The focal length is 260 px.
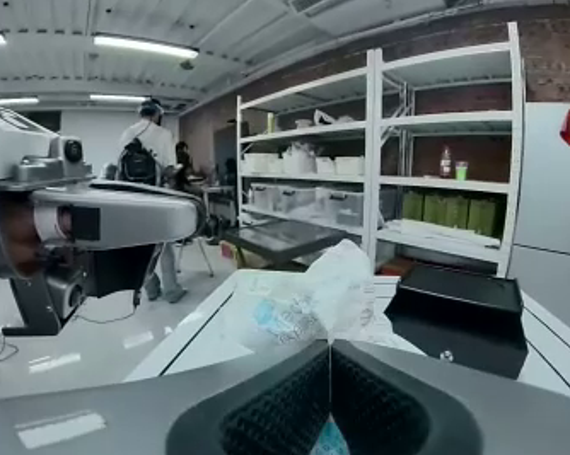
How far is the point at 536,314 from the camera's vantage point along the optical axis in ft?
1.356

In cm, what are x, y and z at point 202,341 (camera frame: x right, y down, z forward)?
(-15.8, 21.2, 46.6)

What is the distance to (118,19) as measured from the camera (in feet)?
7.862

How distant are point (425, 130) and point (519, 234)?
113.1 cm

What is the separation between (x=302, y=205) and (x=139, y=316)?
5.741ft

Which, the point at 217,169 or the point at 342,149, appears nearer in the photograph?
the point at 342,149

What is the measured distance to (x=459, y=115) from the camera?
127.3cm

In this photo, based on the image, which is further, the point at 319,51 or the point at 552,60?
the point at 319,51

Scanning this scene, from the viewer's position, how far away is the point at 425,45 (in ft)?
6.098

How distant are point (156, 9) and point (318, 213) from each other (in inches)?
117.67

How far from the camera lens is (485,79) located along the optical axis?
4.895 feet

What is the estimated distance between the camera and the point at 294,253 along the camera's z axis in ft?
4.777

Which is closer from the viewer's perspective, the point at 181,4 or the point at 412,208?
the point at 412,208

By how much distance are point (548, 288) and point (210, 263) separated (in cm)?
319.7

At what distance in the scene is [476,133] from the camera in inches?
65.30

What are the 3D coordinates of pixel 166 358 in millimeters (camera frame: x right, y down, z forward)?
(-208, 225, 416)

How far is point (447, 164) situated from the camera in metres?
1.486

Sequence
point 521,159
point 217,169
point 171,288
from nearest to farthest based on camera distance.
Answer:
1. point 521,159
2. point 171,288
3. point 217,169

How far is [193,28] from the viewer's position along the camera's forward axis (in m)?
2.845

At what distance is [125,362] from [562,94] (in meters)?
3.600

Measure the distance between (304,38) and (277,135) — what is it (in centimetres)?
176.1

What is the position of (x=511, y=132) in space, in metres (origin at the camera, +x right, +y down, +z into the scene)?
(1.689, -0.721, 1.422)

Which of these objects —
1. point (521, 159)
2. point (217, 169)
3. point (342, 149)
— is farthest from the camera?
point (217, 169)
